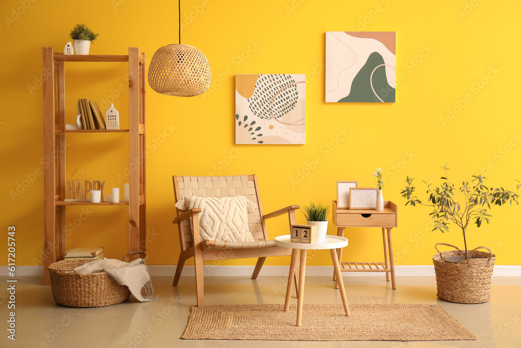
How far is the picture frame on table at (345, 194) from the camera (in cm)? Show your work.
Edges: (347, 180), (347, 208)
Real span ≈ 21.5 cm
Span in pixels = 208 - 180 = 28 px
Focal length ≈ 410 px
Distance from the camera = focal length × real span / span in pixels = 410 × 21.5 / 28 = 314.8 cm
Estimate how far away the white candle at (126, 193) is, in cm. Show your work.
Edges: (126, 183), (126, 202)
Real span ≈ 14.7 cm
Span in pixels = 202 - 183 = 19 px
Distance from the camera = focal length × real span / span in pixels = 410 × 14.7 / 19 = 317.2 cm
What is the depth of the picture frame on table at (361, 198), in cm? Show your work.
Edges: (349, 198), (376, 198)
Real span ≈ 21.2 cm
Span in pixels = 376 - 349 = 27 px
Distance from the camera = focal length × real span / span in pixels = 410 × 21.2 / 27 = 321.9 cm
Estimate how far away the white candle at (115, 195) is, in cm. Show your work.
Edges: (115, 187), (115, 202)
Real span ≈ 11.7 cm
Span in pixels = 202 - 187 = 15 px
Distance from the camera = focal length × real span / span in pixels = 410 × 11.7 / 15 = 319.8 cm
